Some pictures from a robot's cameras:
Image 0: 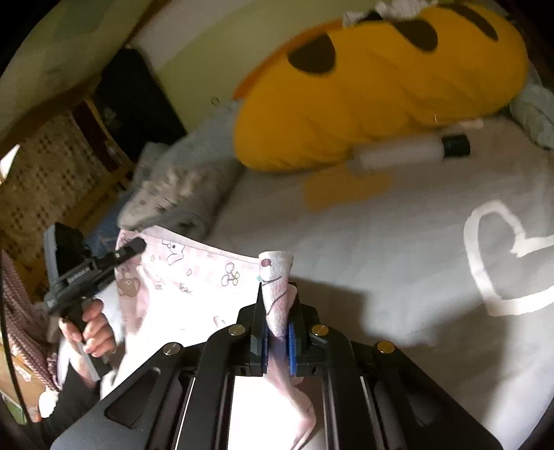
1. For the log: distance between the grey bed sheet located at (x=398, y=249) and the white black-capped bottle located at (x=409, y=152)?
15.6 centimetres
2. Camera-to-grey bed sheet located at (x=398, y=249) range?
15.9 centimetres
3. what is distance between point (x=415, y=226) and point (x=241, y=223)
23.6 centimetres
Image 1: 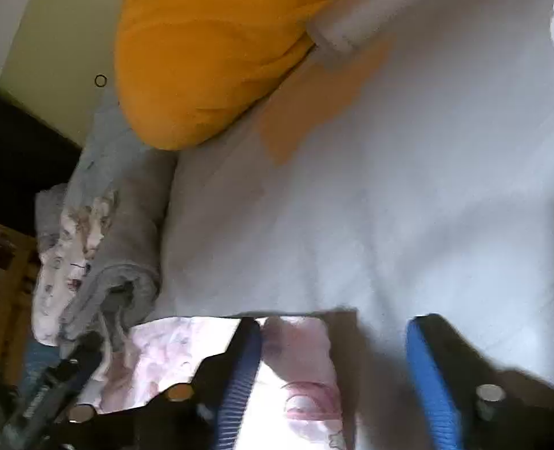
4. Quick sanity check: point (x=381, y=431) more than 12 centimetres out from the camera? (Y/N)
N
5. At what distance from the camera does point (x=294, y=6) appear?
21.7 centimetres
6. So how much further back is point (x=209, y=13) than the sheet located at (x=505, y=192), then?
13.0 centimetres
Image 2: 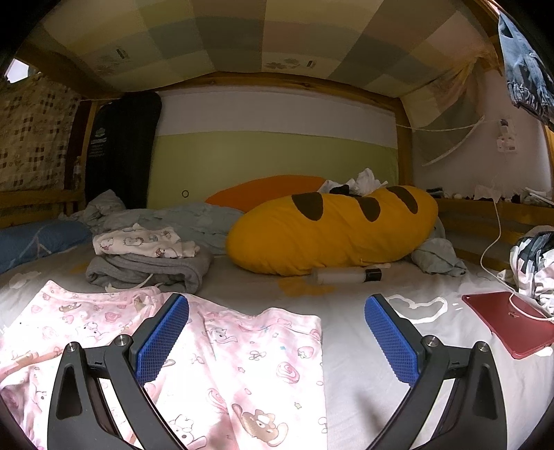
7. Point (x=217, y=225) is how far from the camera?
77.2 centimetres
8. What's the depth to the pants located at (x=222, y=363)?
19.3 centimetres
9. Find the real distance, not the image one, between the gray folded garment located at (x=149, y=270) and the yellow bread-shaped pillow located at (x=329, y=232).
41.0 centimetres
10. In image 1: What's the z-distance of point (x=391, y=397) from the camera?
8.7 centimetres
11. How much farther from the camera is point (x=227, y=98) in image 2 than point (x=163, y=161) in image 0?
17.8 centimetres
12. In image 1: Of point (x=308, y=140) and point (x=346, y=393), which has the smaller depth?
Point (x=346, y=393)
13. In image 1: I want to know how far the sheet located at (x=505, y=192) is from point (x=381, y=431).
7.7 centimetres
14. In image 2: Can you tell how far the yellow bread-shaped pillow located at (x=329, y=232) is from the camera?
50.0 centimetres
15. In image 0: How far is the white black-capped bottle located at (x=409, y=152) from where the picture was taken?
22.8 centimetres
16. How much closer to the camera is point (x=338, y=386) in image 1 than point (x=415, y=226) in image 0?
6.1 centimetres
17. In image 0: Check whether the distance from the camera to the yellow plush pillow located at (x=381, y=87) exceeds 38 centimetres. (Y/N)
N
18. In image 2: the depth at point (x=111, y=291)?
32.1 centimetres
